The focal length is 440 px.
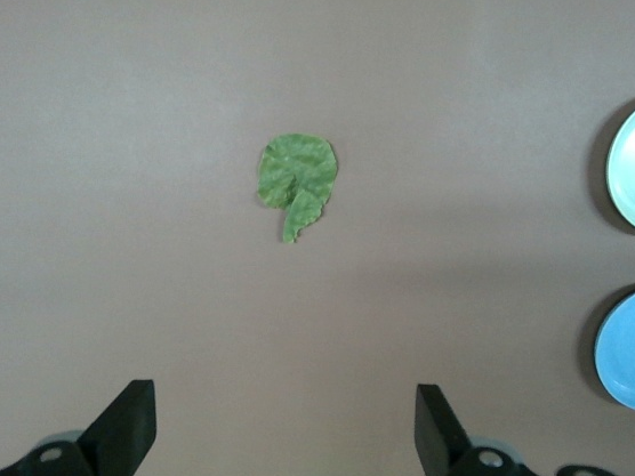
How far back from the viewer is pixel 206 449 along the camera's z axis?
2.194ft

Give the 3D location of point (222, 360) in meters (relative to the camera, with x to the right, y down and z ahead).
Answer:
(-0.140, 0.179, 0.646)

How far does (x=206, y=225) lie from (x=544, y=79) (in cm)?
50.0

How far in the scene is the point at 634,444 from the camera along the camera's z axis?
687mm

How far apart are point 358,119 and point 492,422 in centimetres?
49.8

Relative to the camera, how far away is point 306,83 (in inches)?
23.08

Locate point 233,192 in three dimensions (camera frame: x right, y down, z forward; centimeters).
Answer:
(-11.5, -6.3, 60.7)

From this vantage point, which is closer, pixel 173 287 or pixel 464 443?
pixel 464 443

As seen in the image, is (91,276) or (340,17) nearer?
(340,17)

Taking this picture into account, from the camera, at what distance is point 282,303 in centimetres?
63.5

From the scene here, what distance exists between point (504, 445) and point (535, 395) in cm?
9.3

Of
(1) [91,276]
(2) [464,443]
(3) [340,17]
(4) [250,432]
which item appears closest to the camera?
(2) [464,443]

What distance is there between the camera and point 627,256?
2.085ft

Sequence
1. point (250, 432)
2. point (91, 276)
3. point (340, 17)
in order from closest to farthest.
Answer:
1. point (340, 17)
2. point (91, 276)
3. point (250, 432)

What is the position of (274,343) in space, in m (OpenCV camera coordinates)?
(-0.063, 0.153, 0.644)

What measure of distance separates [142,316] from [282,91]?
0.37m

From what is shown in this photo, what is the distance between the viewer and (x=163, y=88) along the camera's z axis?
582 millimetres

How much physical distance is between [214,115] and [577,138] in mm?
496

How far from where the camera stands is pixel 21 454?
0.66m

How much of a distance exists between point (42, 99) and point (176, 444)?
52.7 cm

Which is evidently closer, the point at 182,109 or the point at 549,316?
the point at 182,109

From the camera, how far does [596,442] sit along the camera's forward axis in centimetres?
68.5

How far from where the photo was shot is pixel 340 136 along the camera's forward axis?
23.57 inches
